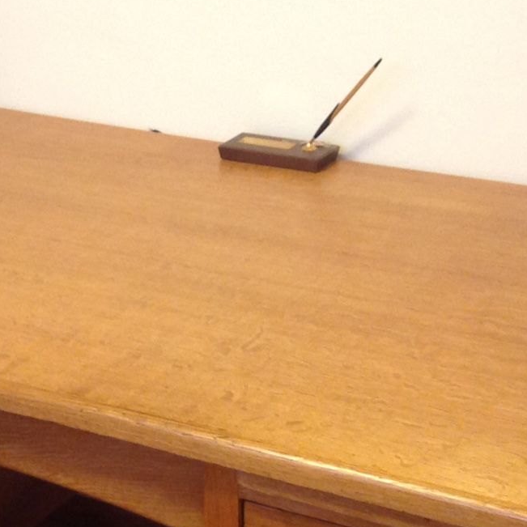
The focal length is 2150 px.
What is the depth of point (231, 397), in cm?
240.1
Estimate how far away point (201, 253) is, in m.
2.748
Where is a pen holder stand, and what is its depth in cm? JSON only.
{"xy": [278, 152], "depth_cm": 303.3}
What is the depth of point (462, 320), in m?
2.561
